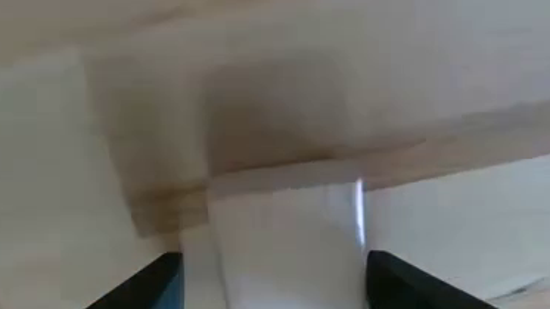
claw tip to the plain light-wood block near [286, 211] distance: 0.9 in.
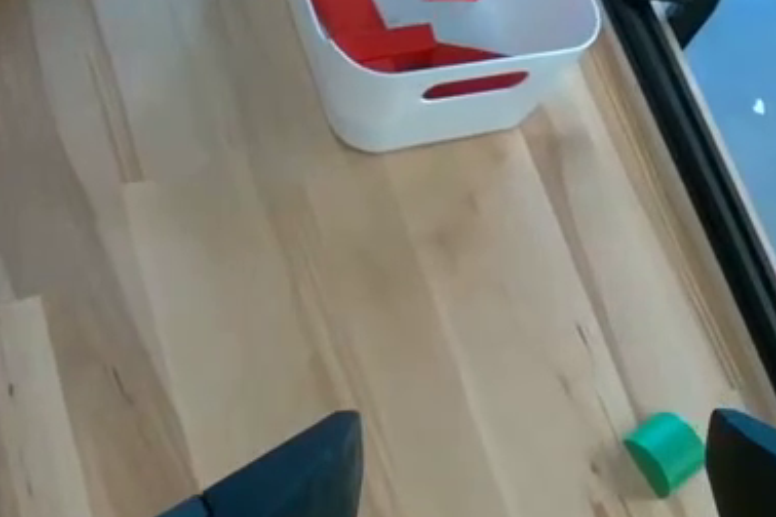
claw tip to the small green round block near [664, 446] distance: 10.4 in.
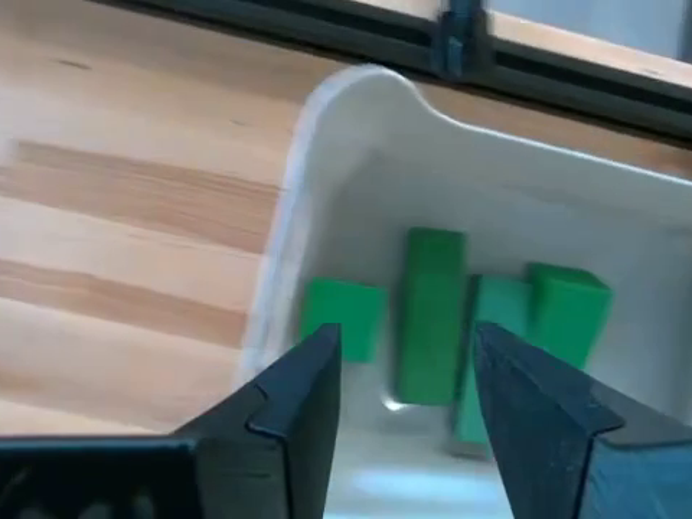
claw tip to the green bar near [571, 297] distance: 4.9 in.
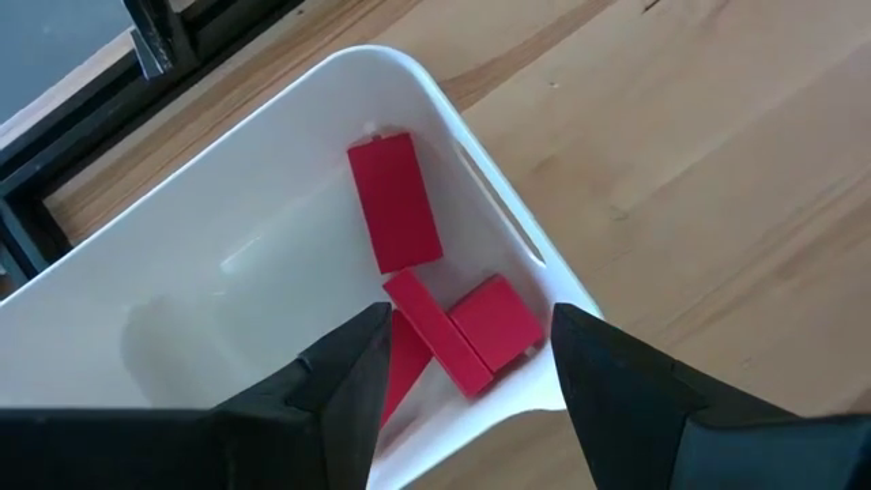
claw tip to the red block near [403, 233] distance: 4.1 in.
